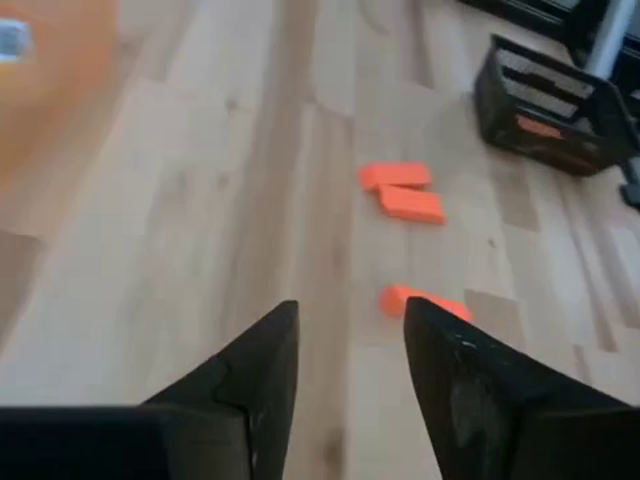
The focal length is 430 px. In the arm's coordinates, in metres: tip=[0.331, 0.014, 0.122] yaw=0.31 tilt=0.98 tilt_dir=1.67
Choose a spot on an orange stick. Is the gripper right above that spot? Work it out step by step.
Orange stick: pixel (382, 174)
Where the gripper would land: (258, 428)
Error right in the image: about 0.080 m
Error up in the image: about 0.187 m
Image right, in the arm's axes = (cos(yaw), sin(yaw)) = (cos(0.31), sin(0.31)) = (0.952, 0.305)
Image up, in the arm's axes = (-sin(yaw), cos(yaw)) = (-0.305, 0.952)
Move = error right * image right + error up * image up = 0.080 * (0.952, 0.305) + 0.187 * (-0.305, 0.952) = (0.019, 0.202) m
Goal = tip + move = (0.331, 0.014) + (0.019, 0.202) = (0.350, 0.216) m
Length of the move = sqrt(0.019^2 + 0.202^2) = 0.203 m
Lined up (within 0.02 m)? 0.203 >= 0.02, so no
